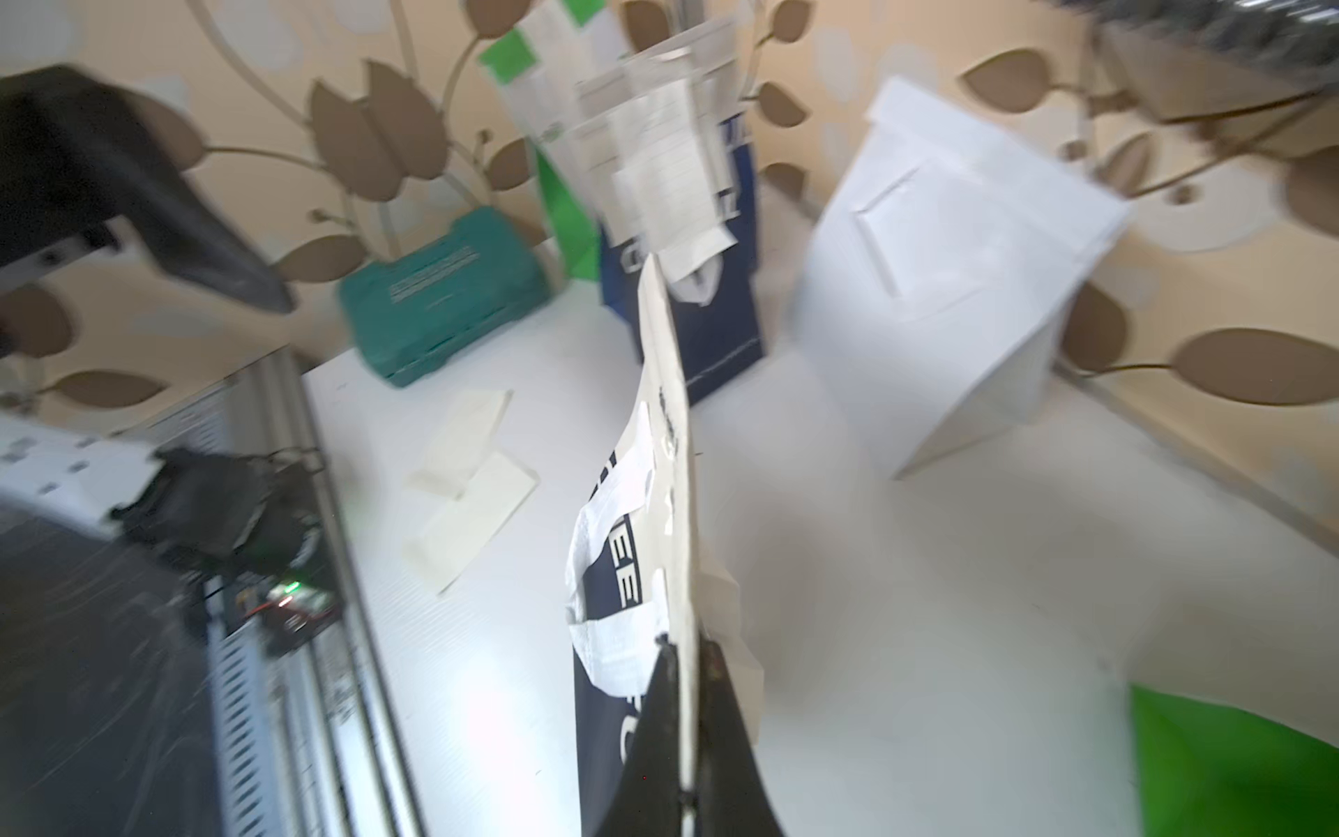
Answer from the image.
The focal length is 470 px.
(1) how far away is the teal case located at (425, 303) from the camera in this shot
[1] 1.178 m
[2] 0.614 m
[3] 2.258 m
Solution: 2
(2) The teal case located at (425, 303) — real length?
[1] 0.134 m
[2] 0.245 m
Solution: 2
